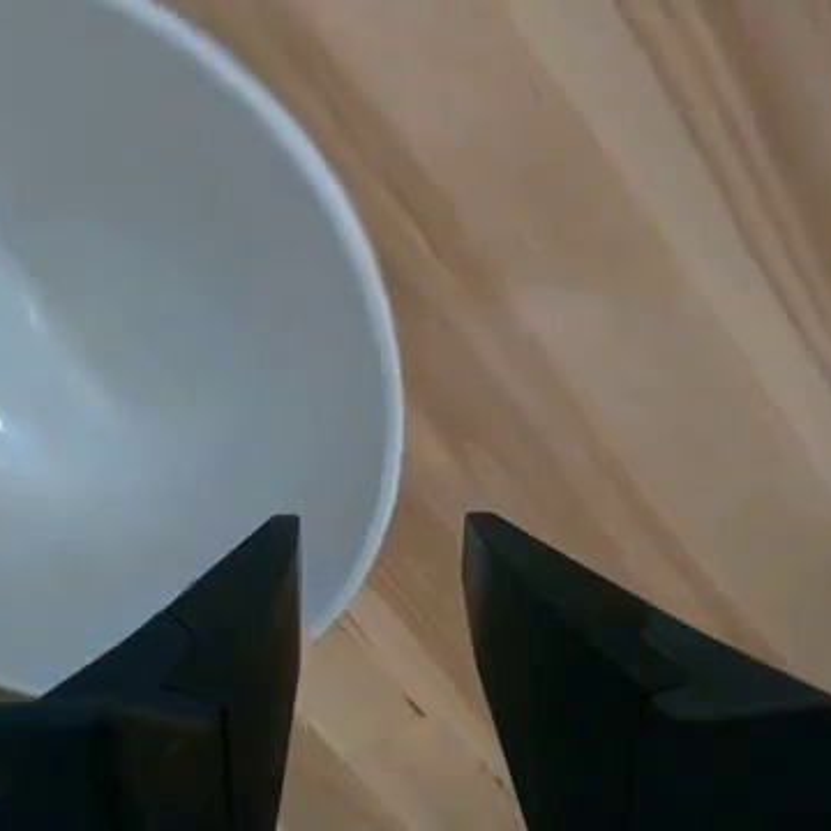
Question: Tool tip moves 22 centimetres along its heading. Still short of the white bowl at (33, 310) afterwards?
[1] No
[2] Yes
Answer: [1]

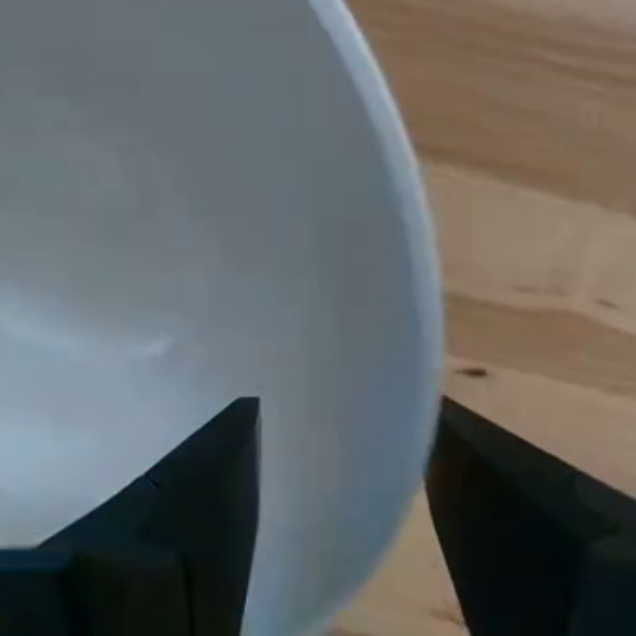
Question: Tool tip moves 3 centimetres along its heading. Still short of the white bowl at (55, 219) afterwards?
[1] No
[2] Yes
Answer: [2]

